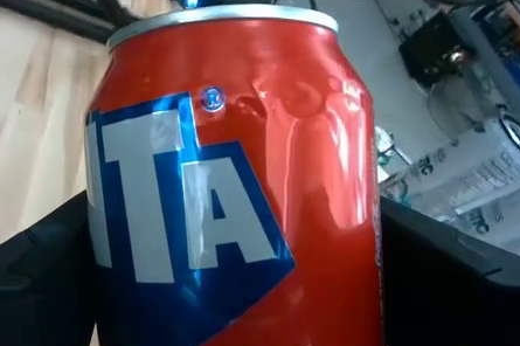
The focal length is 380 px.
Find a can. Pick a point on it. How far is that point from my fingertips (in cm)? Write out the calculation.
Where the fingertips would meet: pixel (240, 202), depth ≈ 10.9 cm
Can: pixel (230, 120), depth ≈ 6.6 cm
Ahead = object depth - fingertip depth = 6.6 - 10.9 = -4.3 cm
Right of the fingertips ≈ -0.6 cm
Down from the fingertips ≈ -2.1 cm
Straight-line distance = sqrt(ahead^2 + right^2 + down^2) = sqrt((-4.3)^2 + (-0.6)^2 + (-2.1)^2) = 4.8 cm
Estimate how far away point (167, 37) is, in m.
0.072
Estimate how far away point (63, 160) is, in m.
0.446
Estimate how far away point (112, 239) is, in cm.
7.2
